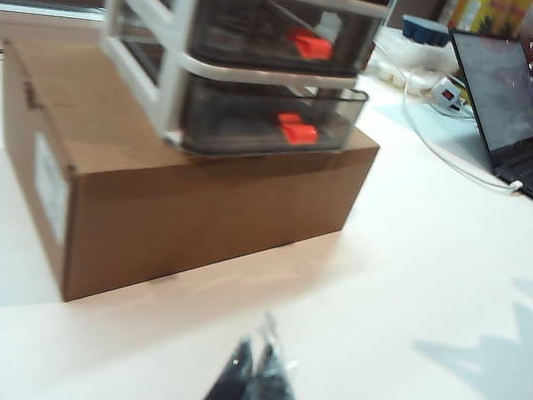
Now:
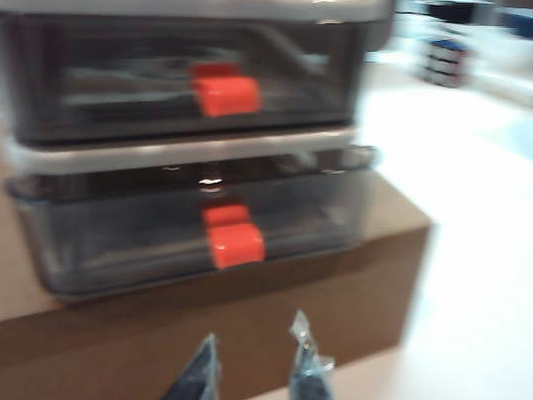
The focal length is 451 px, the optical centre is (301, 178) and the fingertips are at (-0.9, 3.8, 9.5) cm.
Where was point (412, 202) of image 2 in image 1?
[367, 134]
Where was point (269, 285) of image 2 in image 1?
[294, 169]
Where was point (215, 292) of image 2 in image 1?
[266, 168]
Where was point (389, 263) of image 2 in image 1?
[354, 167]
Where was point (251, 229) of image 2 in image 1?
[306, 127]
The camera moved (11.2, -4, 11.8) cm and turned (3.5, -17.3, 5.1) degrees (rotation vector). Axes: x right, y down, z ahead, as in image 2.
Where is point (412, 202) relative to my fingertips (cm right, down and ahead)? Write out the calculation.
In image 1: (367, 134)
Lens distortion: small
With the camera's turn undone = (367, 134) rotated by (-3.5, 17.3, -5.1) degrees = (513, 146)
Parallax in x = 513 - 412 = 101 px
Pixels from centre = 513 - 301 = 212 px
Depth = (focal length * move right - pixels from centre * move ahead) / parallax = (451 * 11.2 - 212 * 11.8) / 101 = (5051.2 - 2501.6) / 101 = 2549.6 / 101 = 25.2 cm
Right of the camera = (x - centre x) * depth / focal length = (412 - 301) * 25.2 / 451 = 6.2 cm
Down from the camera = (y - centre y) * depth / focal length = (202 - 178) * 25.2 / 451 = 1.3 cm
From the fingertips = (right, down, depth) - fingertips = (6.2, 1.3, 25.2) - (-0.9, 3.8, 9.5) = (7.1, -2.5, 15.7) cm
Is that point where the fingertips would close? no
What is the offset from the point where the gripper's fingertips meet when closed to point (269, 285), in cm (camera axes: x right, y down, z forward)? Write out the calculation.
In image 1: (294, 169)
Lens distortion: small
With the camera's turn undone = (294, 169) rotated by (-3.5, 17.3, -5.1) degrees = (434, 191)
Parallax in x = 434 - 269 = 165 px
Pixels from centre = 434 - 301 = 133 px
Depth = (focal length * move right - pixels from centre * move ahead) / parallax = (451 * 11.2 - 133 * 11.8) / 165 = (5051.2 - 1569.4) / 165 = 3481.8 / 165 = 21.1 cm
Right of the camera = (x - centre x) * depth / focal length = (269 - 301) * 21.1 / 451 = -1.5 cm
Down from the camera = (y - centre y) * depth / focal length = (285 - 178) * 21.1 / 451 = 5.0 cm
From the fingertips = (right, down, depth) - fingertips = (-1.5, 5.0, 21.1) - (-0.9, 3.8, 9.5) = (-0.6, 1.2, 11.6) cm
Is that point where the fingertips would close? no
